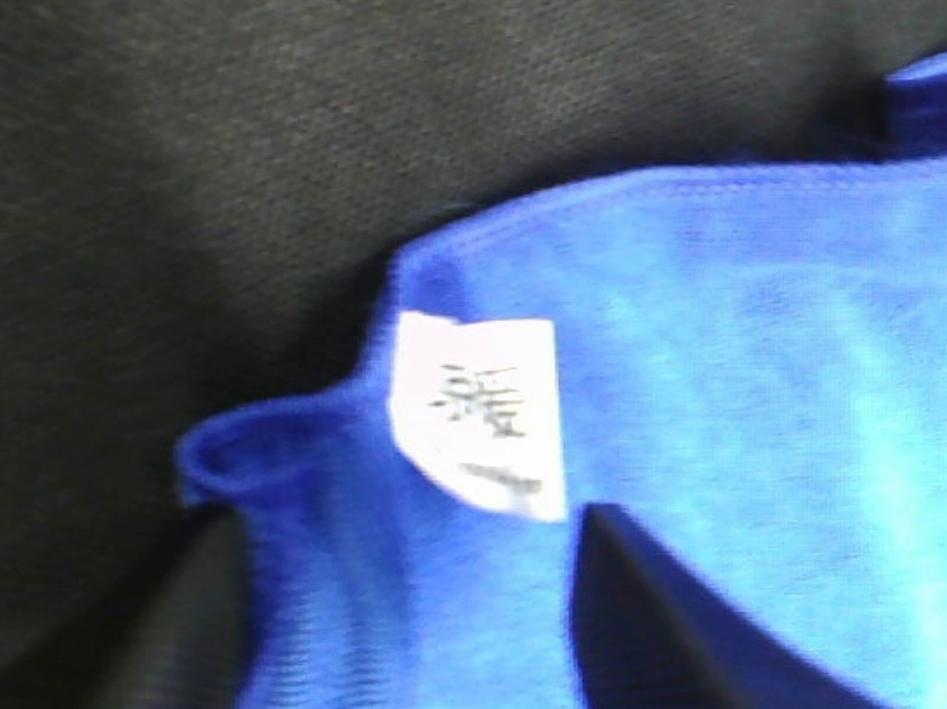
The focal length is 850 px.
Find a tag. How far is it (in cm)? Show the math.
Location: (483, 415)
Edges: (473, 506), (486, 320)
Size in the image = √((486 − 473)² + (506 − 320)²) = 186 px
True size ≈ 2.7 cm
Depth = focal length × true size ÷ size in the image = 850 × 2.7 ÷ 186 = 12.3 cm
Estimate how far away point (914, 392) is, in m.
0.165
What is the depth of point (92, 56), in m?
0.101
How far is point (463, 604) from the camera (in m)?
0.126
